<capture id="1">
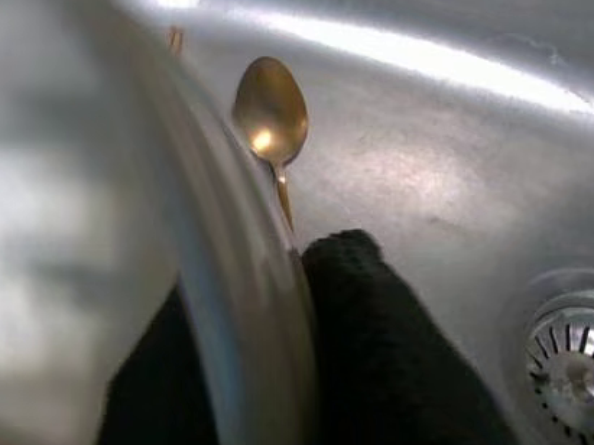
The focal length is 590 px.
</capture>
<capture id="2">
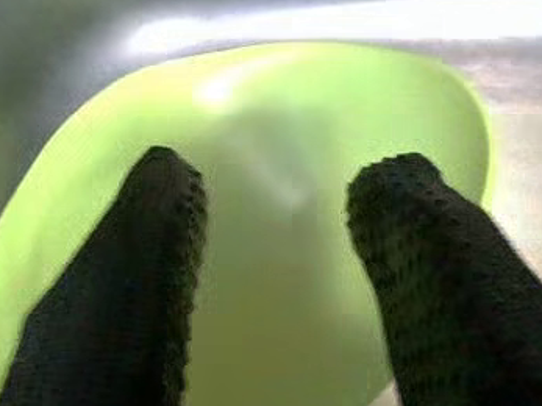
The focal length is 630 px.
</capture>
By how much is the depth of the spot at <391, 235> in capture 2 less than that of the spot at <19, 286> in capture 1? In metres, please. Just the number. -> 0.063
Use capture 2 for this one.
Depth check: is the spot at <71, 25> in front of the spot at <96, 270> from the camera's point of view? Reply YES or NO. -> NO
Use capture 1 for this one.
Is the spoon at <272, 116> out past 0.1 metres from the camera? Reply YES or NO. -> YES
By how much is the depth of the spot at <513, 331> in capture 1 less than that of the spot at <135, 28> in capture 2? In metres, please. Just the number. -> 0.056
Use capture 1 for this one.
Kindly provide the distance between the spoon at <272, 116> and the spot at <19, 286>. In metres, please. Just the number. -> 0.187
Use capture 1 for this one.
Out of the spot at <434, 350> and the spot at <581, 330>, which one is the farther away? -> spot at <581, 330>
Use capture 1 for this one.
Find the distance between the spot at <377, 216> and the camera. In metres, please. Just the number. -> 0.307
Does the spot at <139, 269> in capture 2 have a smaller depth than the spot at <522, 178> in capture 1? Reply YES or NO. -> YES
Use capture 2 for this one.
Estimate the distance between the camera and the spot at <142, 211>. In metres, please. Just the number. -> 0.079
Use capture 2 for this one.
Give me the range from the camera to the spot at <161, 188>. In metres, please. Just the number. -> 0.085
